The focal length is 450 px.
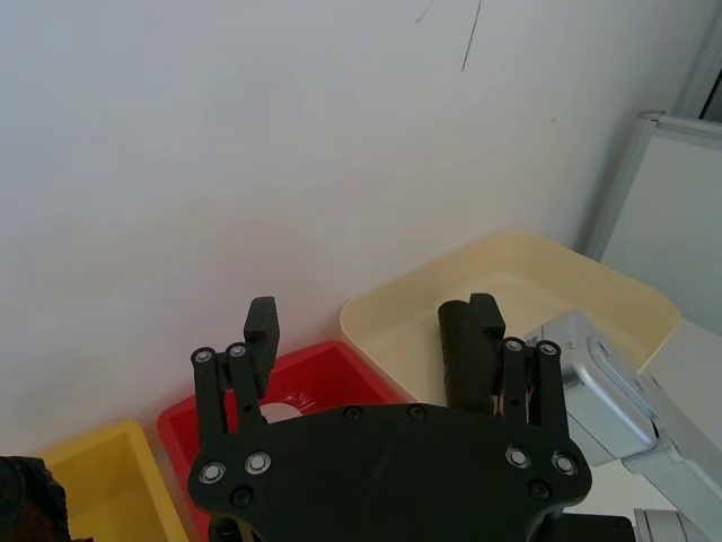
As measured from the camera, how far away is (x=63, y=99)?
0.245 metres

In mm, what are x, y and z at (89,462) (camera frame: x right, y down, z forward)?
(-209, 147, 339)

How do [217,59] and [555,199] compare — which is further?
[555,199]

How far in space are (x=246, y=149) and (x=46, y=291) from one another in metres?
0.165

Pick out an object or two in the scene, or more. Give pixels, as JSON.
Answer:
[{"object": "roll", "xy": [463, 357]}]

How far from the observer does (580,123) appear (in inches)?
25.70

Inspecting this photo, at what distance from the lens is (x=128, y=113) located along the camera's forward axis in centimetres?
27.0

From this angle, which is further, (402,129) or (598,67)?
(598,67)

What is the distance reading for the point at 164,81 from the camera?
27.5cm

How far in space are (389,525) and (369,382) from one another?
0.322 metres

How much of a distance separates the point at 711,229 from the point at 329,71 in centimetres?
66.3

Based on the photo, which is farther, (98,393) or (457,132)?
(457,132)

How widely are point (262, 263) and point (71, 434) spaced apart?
0.644 ft

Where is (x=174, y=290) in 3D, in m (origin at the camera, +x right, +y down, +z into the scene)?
(-0.145, 0.014, 0.347)

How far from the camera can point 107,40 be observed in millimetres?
246

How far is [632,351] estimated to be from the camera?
0.535m

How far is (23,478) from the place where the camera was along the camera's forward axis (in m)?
0.217

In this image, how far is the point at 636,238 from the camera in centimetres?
76.3
